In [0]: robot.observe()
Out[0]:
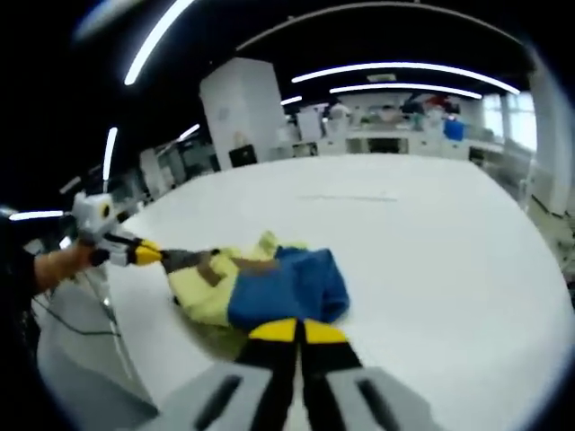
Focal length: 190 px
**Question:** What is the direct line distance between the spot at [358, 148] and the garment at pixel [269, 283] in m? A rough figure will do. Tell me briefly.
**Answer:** approx 2.8m

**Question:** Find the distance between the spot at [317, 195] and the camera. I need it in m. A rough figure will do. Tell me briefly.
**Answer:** Roughly 0.5m from the viewpoint.

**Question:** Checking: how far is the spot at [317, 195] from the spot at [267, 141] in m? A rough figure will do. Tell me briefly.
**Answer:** 2.7m

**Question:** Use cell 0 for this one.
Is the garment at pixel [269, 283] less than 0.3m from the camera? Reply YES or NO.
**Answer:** YES

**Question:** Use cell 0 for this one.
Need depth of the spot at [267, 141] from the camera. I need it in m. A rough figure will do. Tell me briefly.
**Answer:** Its depth is about 2.8m.

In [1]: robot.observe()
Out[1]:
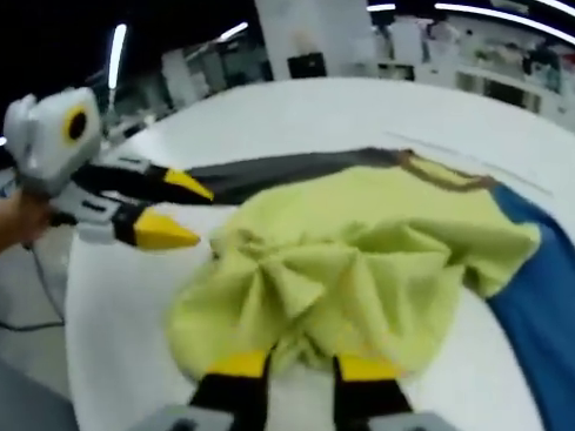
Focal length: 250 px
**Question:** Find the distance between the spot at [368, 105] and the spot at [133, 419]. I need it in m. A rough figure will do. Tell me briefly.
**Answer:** Best guess: 0.7m.

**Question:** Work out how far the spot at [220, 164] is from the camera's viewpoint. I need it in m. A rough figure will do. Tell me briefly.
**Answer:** Around 0.4m.

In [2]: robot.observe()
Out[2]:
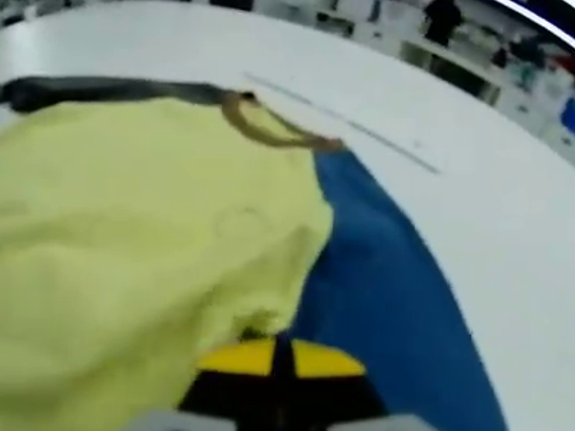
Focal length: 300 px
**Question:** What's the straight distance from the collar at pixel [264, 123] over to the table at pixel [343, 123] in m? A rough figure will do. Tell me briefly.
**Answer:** Roughly 0.1m in a straight line.

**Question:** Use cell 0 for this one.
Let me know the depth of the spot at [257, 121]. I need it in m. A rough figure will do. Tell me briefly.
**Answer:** Roughly 2.6m from the viewpoint.

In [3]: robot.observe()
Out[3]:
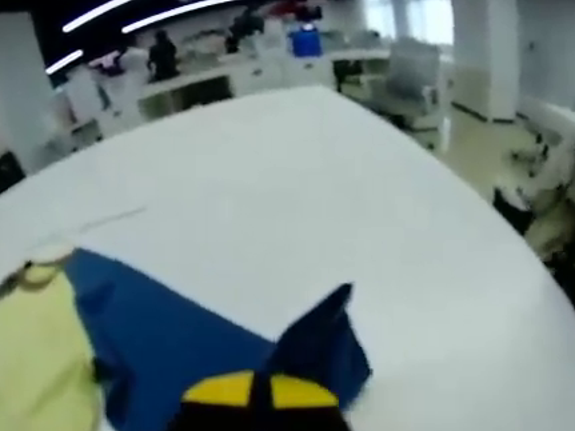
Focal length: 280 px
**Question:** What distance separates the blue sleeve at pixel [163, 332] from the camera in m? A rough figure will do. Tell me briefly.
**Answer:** Roughly 0.2m.

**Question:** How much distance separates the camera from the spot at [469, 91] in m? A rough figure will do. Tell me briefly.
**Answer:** About 2.9m.

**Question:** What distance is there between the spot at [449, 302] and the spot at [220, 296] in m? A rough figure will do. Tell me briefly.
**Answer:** Around 0.2m, point to point.

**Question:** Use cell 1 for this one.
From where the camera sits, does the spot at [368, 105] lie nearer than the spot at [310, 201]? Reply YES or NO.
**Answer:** NO

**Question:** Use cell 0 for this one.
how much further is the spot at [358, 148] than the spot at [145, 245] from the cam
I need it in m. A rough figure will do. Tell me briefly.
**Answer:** Close to 2.2m.

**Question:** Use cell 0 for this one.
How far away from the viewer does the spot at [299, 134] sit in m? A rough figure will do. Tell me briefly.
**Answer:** 2.5m, roughly.

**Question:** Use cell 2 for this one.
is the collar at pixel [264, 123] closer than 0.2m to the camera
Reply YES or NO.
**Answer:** NO

